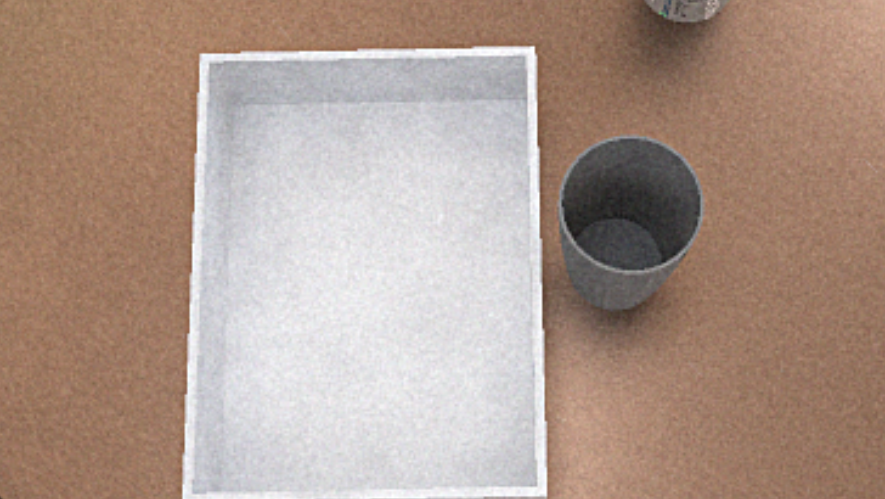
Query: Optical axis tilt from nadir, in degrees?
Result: 17
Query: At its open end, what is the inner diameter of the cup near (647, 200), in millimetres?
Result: 77
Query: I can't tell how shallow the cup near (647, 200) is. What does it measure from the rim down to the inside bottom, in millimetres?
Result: 118
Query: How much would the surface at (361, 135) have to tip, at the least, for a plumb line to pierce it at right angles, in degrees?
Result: 0
